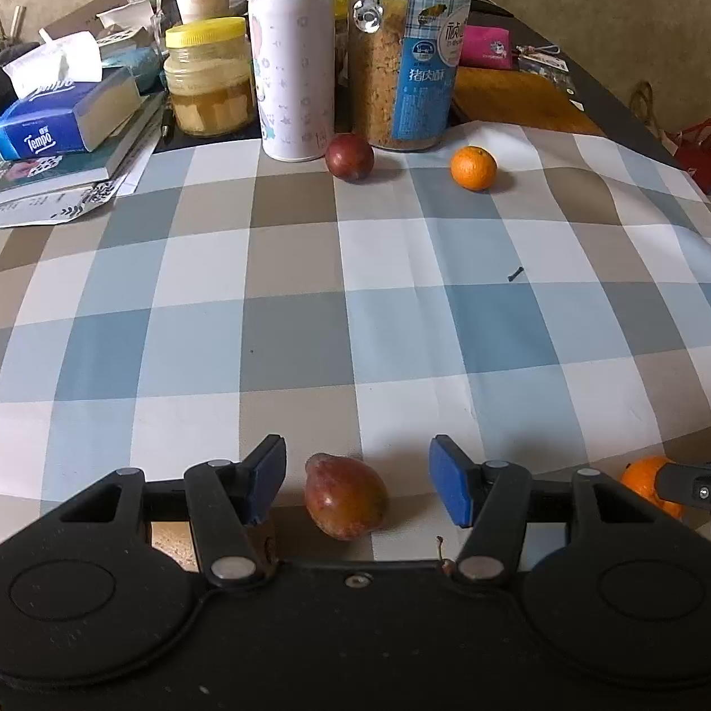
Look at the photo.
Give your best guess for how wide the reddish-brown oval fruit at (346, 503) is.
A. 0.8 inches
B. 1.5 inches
B.

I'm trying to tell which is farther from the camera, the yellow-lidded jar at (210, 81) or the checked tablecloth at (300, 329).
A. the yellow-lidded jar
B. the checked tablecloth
A.

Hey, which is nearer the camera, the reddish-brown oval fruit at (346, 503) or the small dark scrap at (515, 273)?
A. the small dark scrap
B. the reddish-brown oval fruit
B.

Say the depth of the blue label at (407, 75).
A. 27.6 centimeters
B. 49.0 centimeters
A.

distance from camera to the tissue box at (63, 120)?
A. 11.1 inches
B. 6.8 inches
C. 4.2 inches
A.

